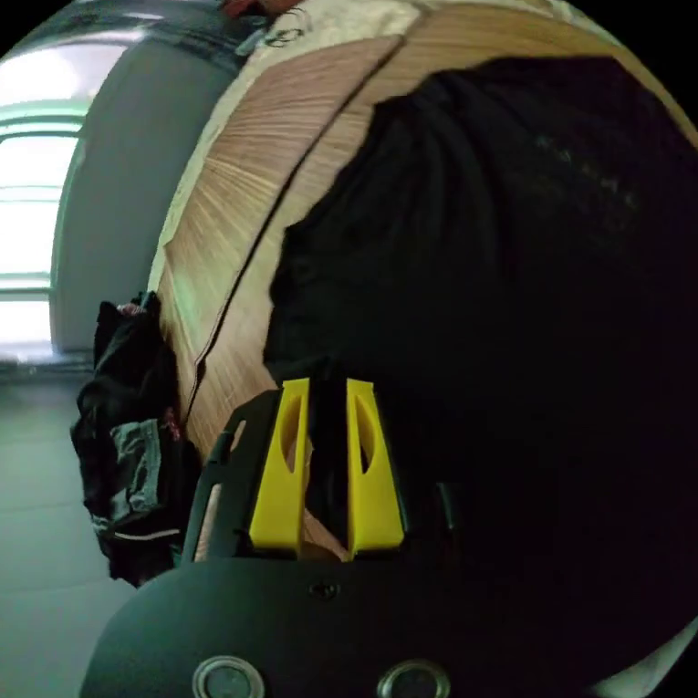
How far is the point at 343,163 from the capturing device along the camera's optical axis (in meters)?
0.306

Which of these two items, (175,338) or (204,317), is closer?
(204,317)

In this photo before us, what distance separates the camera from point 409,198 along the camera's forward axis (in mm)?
244

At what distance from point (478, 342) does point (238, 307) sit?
389 mm

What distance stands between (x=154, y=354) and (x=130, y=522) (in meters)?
0.518

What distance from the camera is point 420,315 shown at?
233mm

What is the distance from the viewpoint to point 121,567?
1.366 ft

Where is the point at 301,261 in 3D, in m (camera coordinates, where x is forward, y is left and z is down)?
(0.330, 0.060, -0.117)

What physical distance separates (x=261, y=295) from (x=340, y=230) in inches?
6.69

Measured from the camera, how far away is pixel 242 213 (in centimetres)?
45.3

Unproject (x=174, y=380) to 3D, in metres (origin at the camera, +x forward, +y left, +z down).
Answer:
(0.648, 0.514, 0.077)

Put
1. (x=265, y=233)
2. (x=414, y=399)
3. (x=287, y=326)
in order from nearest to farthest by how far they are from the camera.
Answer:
(x=414, y=399) < (x=287, y=326) < (x=265, y=233)

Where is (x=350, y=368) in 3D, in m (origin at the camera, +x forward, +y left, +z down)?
(0.273, -0.002, 0.020)

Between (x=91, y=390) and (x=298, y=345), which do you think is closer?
(x=298, y=345)

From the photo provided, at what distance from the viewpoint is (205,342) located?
50.4 cm

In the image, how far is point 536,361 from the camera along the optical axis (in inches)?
6.67

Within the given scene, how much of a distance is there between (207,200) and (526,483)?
0.890m

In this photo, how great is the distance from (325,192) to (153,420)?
66.0 cm

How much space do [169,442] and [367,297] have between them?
24.39 inches

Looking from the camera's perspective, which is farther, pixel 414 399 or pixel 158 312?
pixel 158 312

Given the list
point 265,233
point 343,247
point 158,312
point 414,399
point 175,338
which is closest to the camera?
point 414,399

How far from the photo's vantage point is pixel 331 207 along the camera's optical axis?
30.8 cm

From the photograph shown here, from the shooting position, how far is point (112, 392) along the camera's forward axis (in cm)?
55.9
